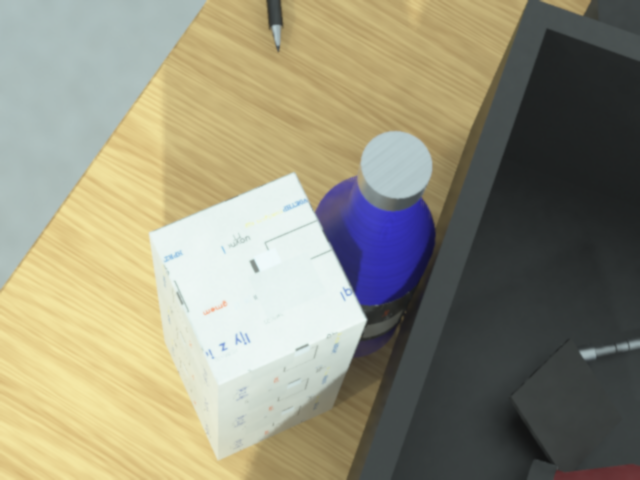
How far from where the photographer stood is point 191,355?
0.676m

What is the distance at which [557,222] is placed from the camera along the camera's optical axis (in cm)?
85.0

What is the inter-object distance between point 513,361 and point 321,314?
0.771 feet

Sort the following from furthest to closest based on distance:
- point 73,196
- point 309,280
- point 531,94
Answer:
1. point 73,196
2. point 531,94
3. point 309,280

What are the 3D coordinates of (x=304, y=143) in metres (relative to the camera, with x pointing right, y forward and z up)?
(-0.009, 0.858, 0.057)

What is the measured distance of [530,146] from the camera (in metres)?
0.831

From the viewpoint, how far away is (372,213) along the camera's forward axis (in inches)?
24.85

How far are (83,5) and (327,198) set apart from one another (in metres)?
1.204

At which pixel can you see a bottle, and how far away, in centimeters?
(382, 231), 64.6 centimeters

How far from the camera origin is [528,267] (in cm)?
84.0

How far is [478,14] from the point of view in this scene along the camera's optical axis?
2.923ft

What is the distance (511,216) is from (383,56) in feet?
0.410

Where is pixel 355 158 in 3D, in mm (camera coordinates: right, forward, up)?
(21, 857, 48)

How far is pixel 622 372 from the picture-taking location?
82.5cm

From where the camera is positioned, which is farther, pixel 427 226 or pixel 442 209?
pixel 442 209

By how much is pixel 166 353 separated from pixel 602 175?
26.8 cm

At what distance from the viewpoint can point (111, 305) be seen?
820 millimetres

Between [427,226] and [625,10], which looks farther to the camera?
[625,10]
